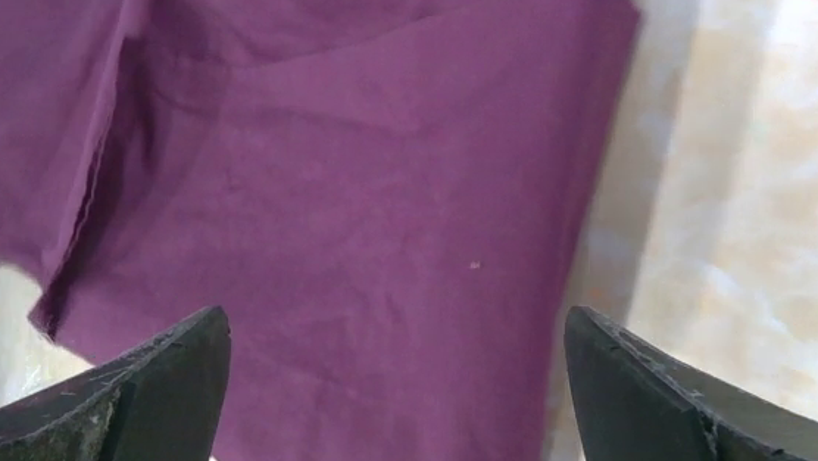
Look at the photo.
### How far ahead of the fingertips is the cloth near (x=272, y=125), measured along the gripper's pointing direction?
22.6 centimeters from the fingertips.

